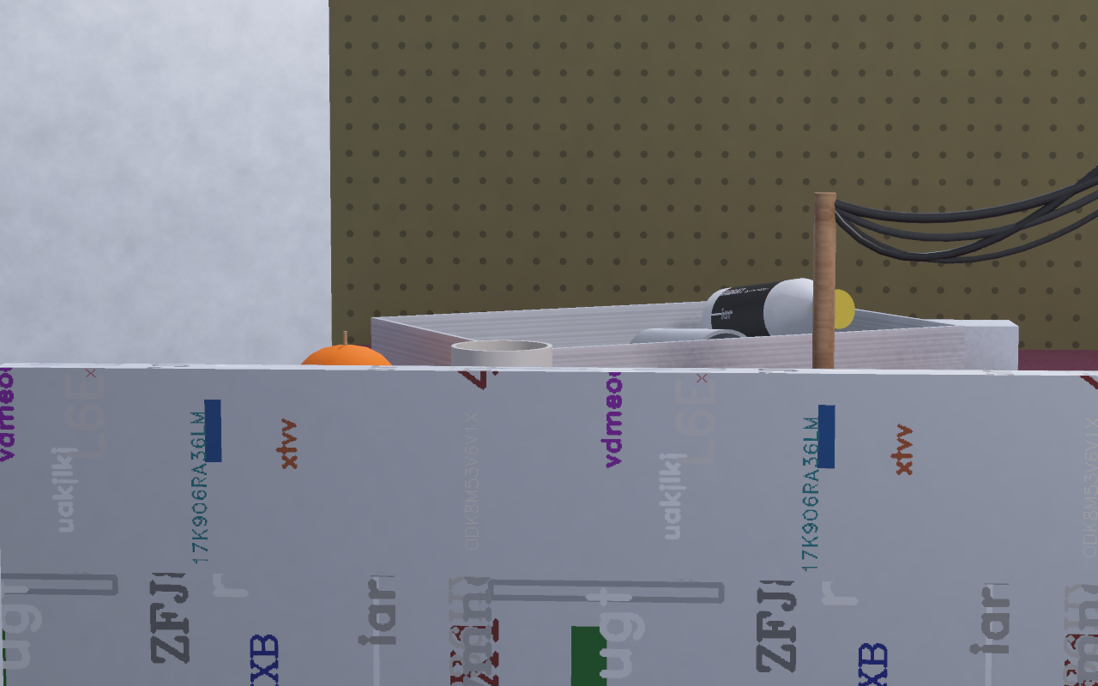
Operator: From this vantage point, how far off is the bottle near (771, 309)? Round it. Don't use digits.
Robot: One hundred ninety-five centimetres
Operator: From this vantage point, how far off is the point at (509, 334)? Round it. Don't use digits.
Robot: Two hundred three centimetres
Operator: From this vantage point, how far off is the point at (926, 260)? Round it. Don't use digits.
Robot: One hundred sixty-seven centimetres
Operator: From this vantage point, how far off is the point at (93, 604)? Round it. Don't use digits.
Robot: One hundred thirty centimetres
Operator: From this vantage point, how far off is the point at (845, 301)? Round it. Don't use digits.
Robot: One hundred ninety-two centimetres
